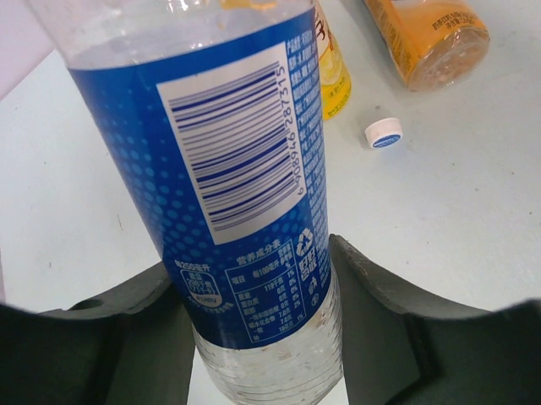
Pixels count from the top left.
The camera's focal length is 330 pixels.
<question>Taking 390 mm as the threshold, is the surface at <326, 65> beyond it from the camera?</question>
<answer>no</answer>
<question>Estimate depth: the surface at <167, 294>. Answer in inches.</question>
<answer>3.6</answer>
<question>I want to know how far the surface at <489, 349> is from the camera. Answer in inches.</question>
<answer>1.7</answer>
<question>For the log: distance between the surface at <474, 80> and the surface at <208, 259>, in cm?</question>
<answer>31.4</answer>
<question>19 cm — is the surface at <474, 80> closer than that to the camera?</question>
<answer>no</answer>
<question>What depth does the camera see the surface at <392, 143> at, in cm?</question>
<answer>30.5</answer>
